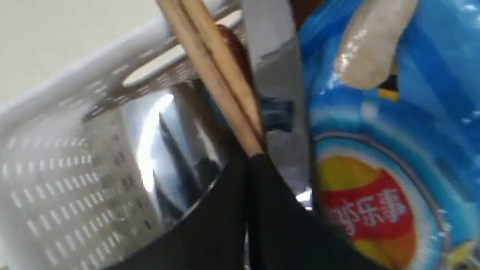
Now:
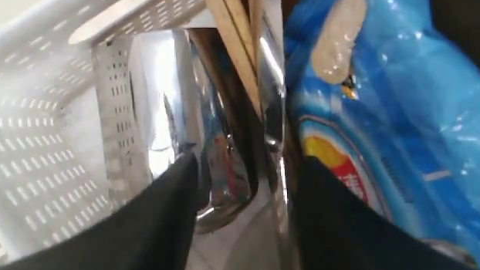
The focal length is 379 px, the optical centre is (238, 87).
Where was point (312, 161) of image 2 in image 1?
on the gripper
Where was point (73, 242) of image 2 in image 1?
on the gripper
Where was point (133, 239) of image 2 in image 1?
on the gripper
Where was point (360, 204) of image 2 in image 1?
on the gripper
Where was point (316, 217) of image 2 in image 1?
on the gripper
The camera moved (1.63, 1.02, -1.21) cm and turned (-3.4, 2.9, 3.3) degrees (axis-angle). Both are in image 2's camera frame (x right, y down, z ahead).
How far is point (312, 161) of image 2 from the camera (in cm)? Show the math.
Match in image 1: it moves with the camera, so can't triangulate
Depth ≈ 11.2 cm
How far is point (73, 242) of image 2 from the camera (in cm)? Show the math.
Match in image 1: it moves with the camera, so can't triangulate
Depth ≈ 6.7 cm
